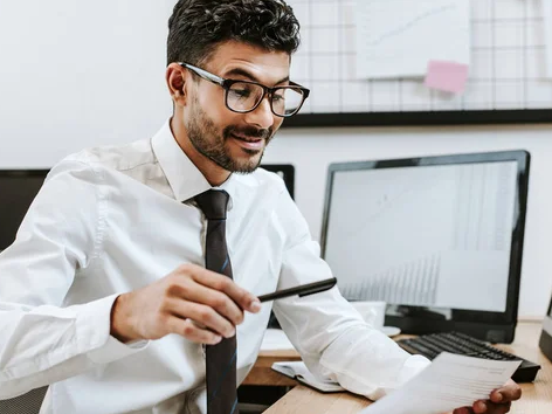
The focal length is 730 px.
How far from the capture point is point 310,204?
1974mm

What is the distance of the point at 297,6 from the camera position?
1943mm

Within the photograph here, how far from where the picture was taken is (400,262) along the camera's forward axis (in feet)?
5.63

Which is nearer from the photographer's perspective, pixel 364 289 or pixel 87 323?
pixel 87 323

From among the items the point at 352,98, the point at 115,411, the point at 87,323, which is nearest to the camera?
the point at 87,323

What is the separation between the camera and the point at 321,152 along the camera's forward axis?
1964mm

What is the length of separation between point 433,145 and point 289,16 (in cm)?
83

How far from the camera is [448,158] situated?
1681 mm

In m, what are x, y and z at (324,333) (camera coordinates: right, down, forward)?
(0.08, 0.22, 1.26)

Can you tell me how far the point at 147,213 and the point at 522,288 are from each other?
1134mm

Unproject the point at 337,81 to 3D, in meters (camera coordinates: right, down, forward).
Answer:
(0.16, -0.33, 1.94)

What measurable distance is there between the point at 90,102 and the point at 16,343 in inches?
49.8

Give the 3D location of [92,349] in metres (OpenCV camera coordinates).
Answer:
(-0.21, 0.16, 0.83)

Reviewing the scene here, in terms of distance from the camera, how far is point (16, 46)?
2.04 metres

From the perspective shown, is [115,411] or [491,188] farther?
[491,188]

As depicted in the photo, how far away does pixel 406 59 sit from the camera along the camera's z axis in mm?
1894

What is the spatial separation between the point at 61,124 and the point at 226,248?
3.46ft

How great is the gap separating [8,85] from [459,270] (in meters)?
1.31

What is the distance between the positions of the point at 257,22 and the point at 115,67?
3.20ft

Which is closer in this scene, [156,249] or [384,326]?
[156,249]

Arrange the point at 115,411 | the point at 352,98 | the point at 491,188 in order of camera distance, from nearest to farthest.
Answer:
1. the point at 115,411
2. the point at 491,188
3. the point at 352,98

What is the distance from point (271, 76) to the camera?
3.75 feet

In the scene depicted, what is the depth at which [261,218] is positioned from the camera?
131 cm
